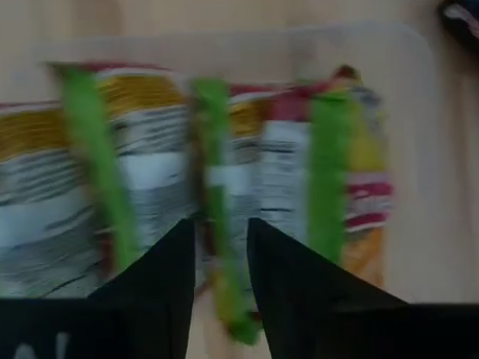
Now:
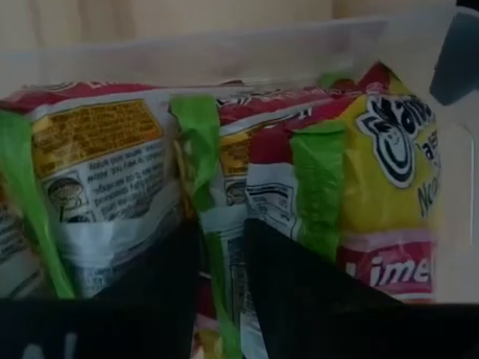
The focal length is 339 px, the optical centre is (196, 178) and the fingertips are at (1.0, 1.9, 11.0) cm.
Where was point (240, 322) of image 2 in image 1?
[241, 261]
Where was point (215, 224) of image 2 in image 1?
[221, 179]
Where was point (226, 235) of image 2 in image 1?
[229, 189]
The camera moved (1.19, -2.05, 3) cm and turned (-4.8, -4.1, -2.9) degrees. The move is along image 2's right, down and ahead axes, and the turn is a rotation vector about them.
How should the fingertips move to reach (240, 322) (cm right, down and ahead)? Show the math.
In image 1: (241, 261)
Lens distortion: small
With the camera's turn undone = (241, 261) rotated by (4.8, 4.1, 2.9) degrees = (261, 235)
Disparity in y = 235 − 322 = -87 px
Pixels from centre = 235 − 178 = 57 px
Depth = (focal length × move down − pixels from centre × move ahead) / disparity = (339 × (-2.05) − 57 × 3) / (-87) = (-694.95 − 171) / (-87) = -865.95 / (-87) = 10.0 cm
Right of the camera = (x − centre x) × depth / focal length = (240 − 196) × 10.0 / 339 = 1.3 cm
Down from the camera = (y − centre y) × depth / focal length = (322 − 178) × 10.0 / 339 = 4.2 cm
From the fingertips = (right, down, depth) − fingertips = (1.3, 4.2, 10.0) − (1.0, 1.9, 11.0) = (0.3, 2.3, -1.0) cm
Between the fingers? no
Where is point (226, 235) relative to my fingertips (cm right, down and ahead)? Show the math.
In image 1: (229, 189)
Lens distortion: small
With the camera's turn undone = (229, 189) rotated by (4.8, 4.1, 2.9) degrees = (254, 163)
Disparity in y = 163 − 235 = -72 px
Pixels from centre = 163 − 178 = -15 px
Depth = (focal length × move down − pixels from centre × move ahead) / disparity = (339 × (-2.05) − (-15) × 3) / (-72) = (-694.95 − (-45)) / (-72) = -649.95 / (-72) = 9.0 cm
Right of the camera = (x − centre x) × depth / focal length = (226 − 196) × 9.0 / 339 = 0.8 cm
Down from the camera = (y − centre y) × depth / focal length = (235 − 178) × 9.0 / 339 = 1.5 cm
From the fingertips = (right, down, depth) − fingertips = (0.8, 1.5, 9.0) − (1.0, 1.9, 11.0) = (-0.2, -0.4, -2.0) cm
Between the fingers? maybe
